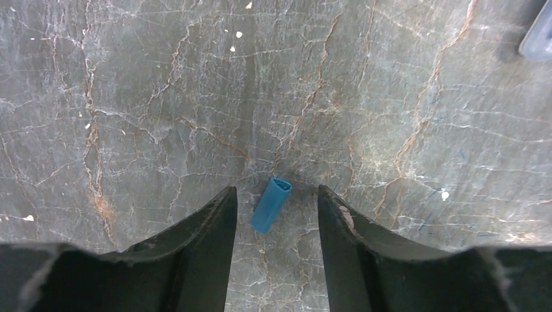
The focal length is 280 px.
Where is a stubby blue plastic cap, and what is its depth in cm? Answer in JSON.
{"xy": [272, 205], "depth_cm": 15.3}
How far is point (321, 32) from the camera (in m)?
0.13
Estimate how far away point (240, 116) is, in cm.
14.7
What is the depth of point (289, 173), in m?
0.15
